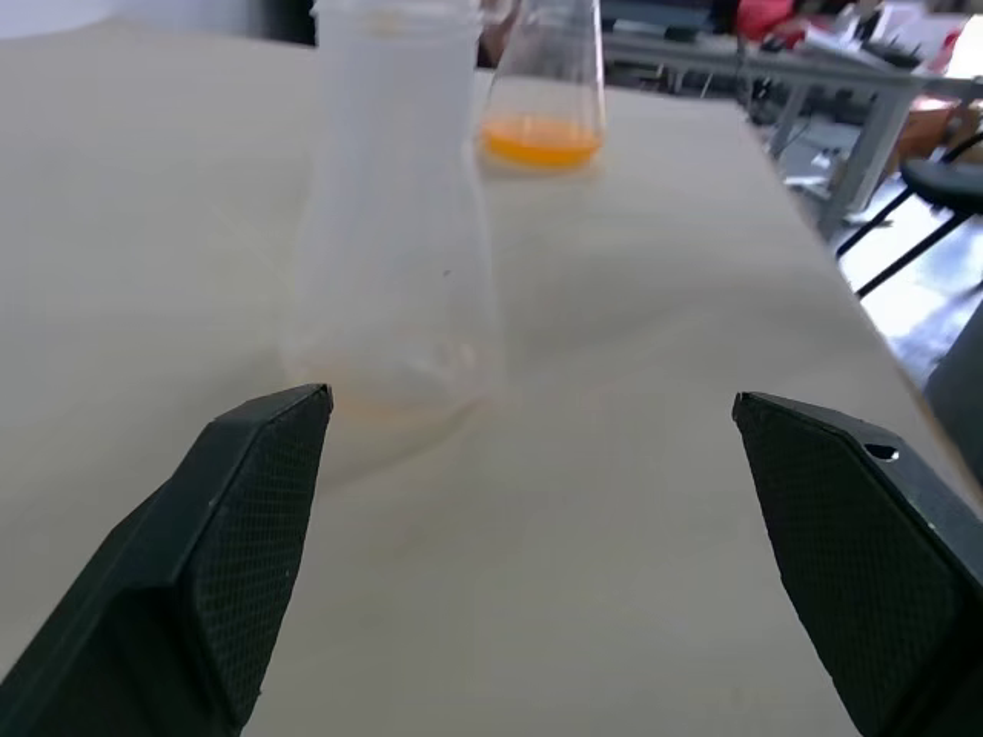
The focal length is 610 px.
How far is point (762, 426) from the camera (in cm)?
9.6
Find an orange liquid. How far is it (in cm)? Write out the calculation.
Location: (524, 138)
Opposite edges: (479, 133), (597, 149)
Size in the image = √((597 - 479)² + (149 - 133)²) = 119 px
Physical size ≈ 8.7 cm
Distance from the camera = focal length · physical size / size in the image = 610 · 8.7 / 119 = 44.6 cm
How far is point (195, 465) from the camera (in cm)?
6.9
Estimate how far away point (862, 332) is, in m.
0.309
